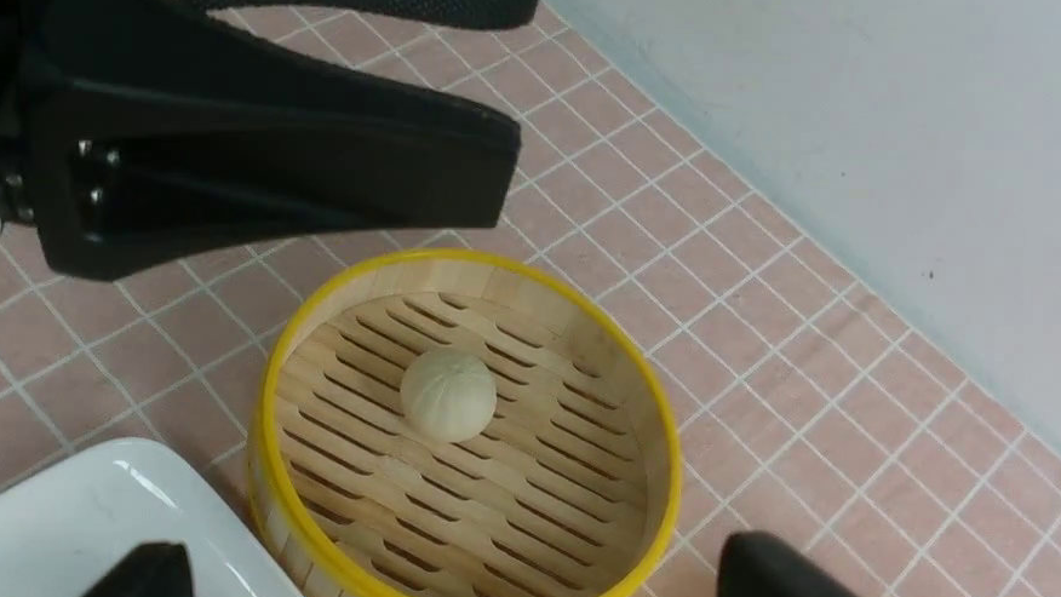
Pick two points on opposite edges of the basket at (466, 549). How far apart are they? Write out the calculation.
True span: about 23.1 cm
Edges: (300, 588), (617, 328)
Span in the image = sqrt((617 - 300)^2 + (588 - 328)^2) = 410 px
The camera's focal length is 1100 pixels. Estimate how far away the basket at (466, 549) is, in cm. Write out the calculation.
Depth = focal length * true span / span in the image = 1100 * 23.1 / 410 = 62.0 cm
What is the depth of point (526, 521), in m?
0.58
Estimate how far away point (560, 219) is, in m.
0.75
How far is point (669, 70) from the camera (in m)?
0.81
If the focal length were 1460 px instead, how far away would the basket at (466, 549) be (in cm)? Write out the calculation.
Depth = focal length * true span / span in the image = 1460 * 23.1 / 410 = 82.3 cm
